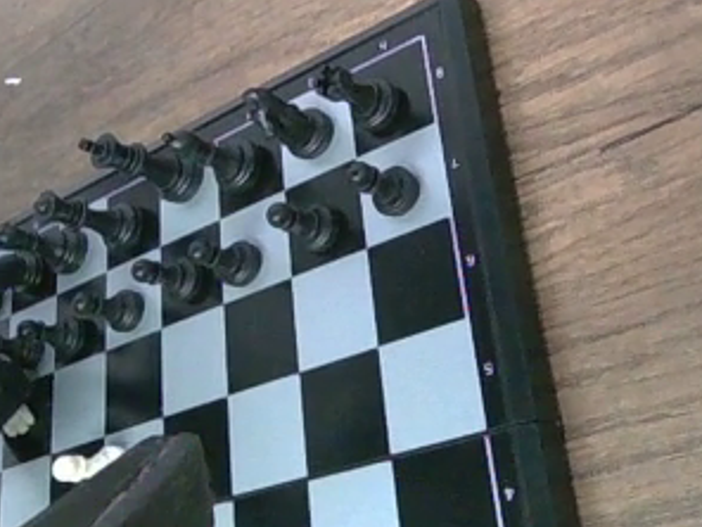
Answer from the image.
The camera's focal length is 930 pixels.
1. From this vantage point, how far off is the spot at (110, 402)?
Estimated at 14.1 inches.
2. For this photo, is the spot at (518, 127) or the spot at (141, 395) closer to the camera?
It looks like the spot at (518, 127) is nearer.
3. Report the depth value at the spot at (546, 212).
It's about 10.8 inches away.
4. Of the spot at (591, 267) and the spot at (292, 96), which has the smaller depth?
Pretty sure it's the spot at (591, 267).
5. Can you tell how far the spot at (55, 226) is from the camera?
It's about 16.4 inches away.
